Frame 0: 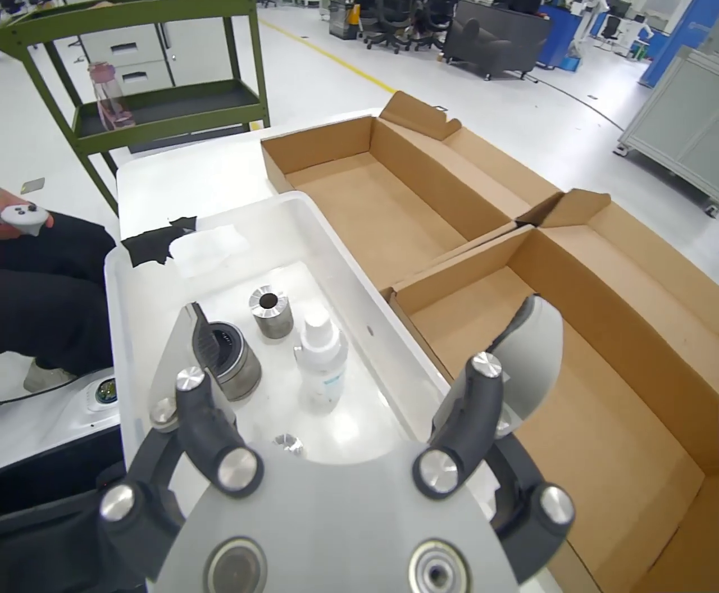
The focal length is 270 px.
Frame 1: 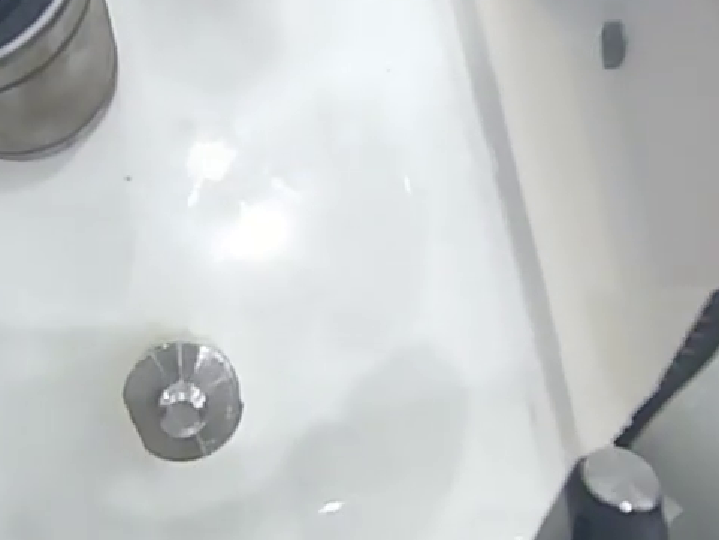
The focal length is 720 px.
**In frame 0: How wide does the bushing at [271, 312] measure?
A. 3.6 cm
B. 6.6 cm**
A

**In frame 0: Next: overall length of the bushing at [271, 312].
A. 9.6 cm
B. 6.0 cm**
B

